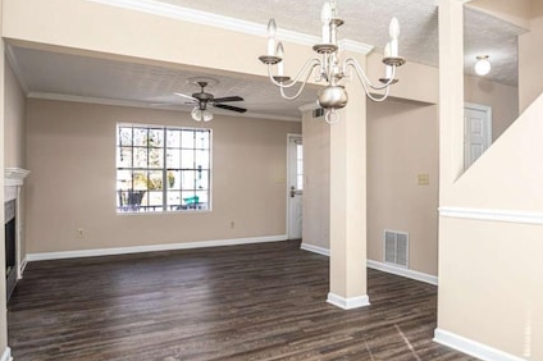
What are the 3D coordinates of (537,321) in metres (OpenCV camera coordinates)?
(1.66, 0.89, 2.44)

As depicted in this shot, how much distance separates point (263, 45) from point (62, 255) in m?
5.04

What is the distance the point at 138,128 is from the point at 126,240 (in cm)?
188

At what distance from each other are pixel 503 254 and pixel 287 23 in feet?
8.12

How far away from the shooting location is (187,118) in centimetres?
774

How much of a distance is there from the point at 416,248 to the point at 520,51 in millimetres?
2563

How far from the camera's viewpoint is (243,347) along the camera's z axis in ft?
10.4

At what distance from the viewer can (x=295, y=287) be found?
16.0ft

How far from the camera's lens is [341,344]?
10.3 ft

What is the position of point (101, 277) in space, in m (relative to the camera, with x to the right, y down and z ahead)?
(-2.10, 1.22, 5.63)

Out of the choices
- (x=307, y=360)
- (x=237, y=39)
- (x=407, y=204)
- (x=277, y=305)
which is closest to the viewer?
(x=307, y=360)

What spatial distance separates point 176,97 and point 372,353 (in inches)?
197

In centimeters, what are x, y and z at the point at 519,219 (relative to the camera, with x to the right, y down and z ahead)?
(161, 25, 256)

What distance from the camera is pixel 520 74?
3.59 metres

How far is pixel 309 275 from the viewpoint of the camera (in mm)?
5439

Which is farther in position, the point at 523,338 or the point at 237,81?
the point at 237,81

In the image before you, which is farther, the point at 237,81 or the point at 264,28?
the point at 237,81

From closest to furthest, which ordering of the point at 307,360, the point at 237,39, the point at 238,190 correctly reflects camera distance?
the point at 307,360, the point at 237,39, the point at 238,190

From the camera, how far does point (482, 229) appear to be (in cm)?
281

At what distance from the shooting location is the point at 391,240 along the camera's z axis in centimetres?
550

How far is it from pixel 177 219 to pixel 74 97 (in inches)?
98.2

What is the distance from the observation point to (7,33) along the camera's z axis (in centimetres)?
291

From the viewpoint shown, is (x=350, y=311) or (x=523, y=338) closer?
(x=523, y=338)
